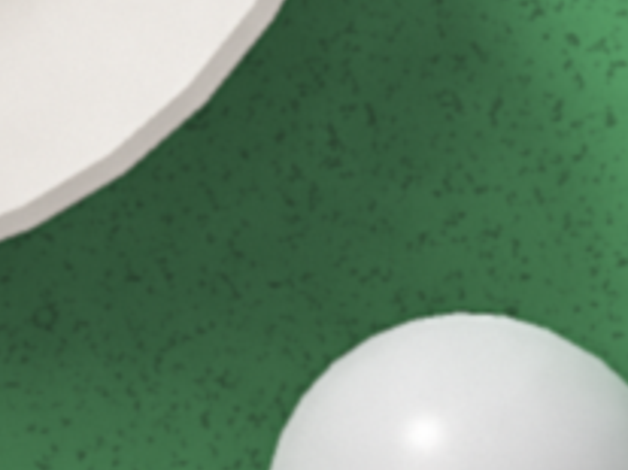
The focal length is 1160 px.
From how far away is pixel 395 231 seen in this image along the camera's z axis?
18.8 cm

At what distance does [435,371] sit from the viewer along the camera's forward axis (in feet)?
0.48

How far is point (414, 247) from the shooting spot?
188 millimetres

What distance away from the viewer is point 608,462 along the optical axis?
141 mm

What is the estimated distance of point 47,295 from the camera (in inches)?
7.29
